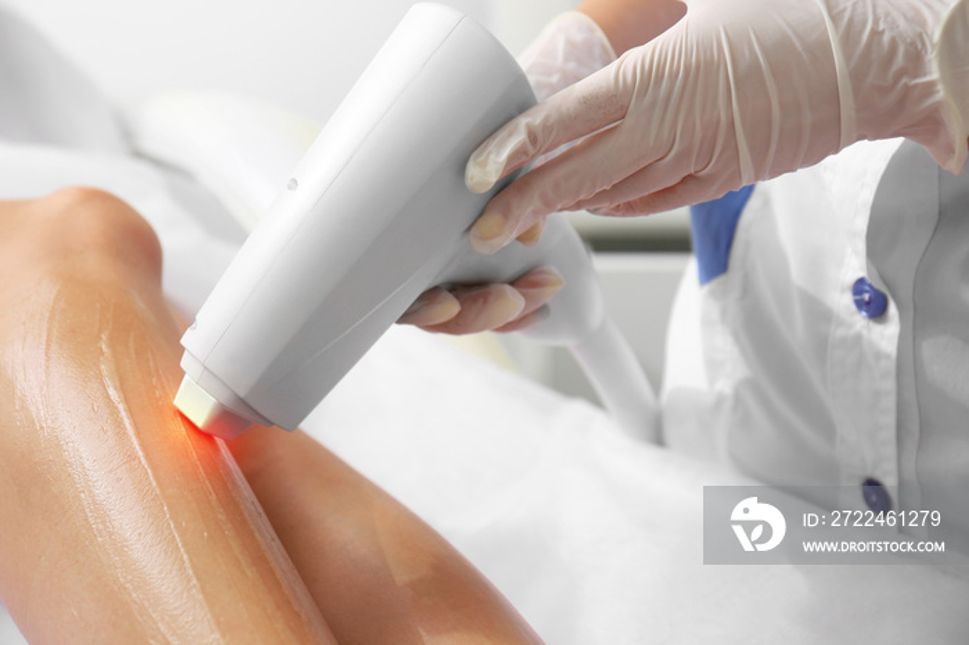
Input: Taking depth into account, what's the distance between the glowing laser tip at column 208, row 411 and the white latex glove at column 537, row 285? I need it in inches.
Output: roughly 7.1 in
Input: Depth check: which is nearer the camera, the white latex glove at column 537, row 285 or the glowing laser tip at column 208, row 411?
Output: the glowing laser tip
